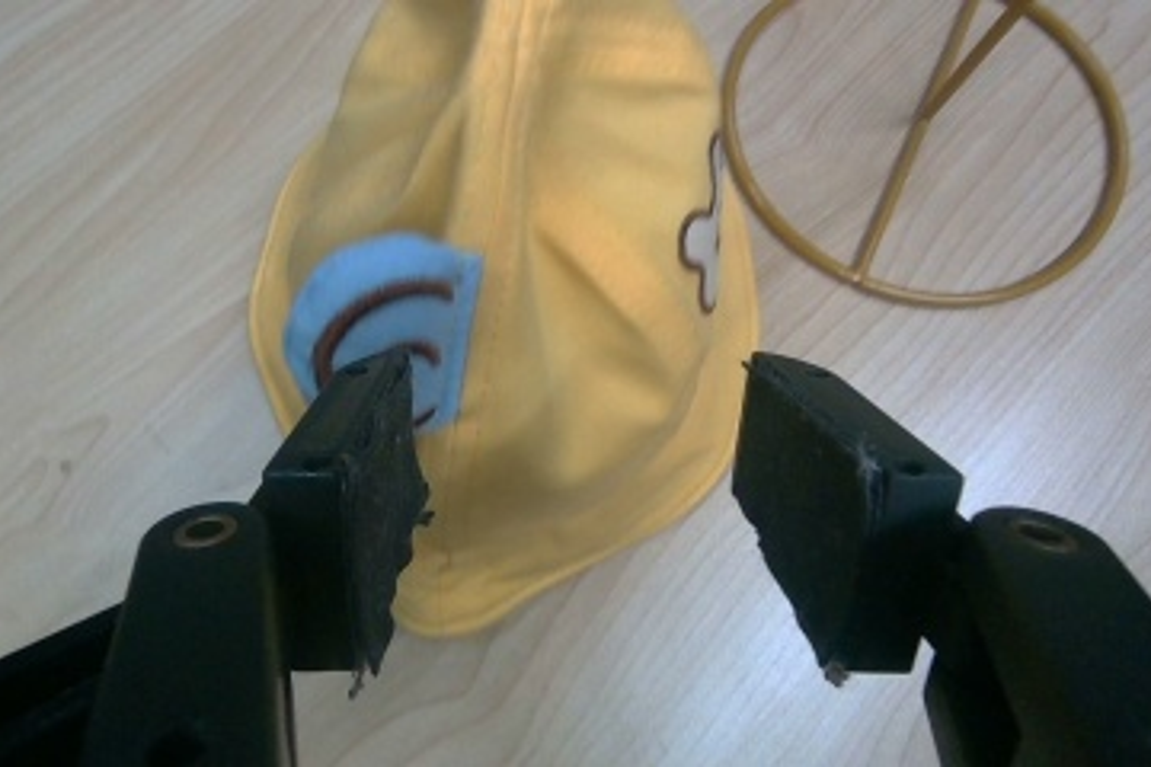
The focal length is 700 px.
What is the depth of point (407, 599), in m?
0.213
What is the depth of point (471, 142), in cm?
13.7
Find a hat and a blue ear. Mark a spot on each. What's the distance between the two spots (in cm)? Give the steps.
Hat: at (506, 228), depth ≈ 14.2 cm
Blue ear: at (385, 295), depth ≈ 14.3 cm
Difference across the image ≈ 2.8 cm
Depth difference = 14.3 - 14.2 = 0.1 cm
Total distance = sqrt(difference across the image^2 + depth difference^2) = sqrt(2.8^2 + 0.1^2) = 2.8 cm
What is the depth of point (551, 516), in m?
0.195
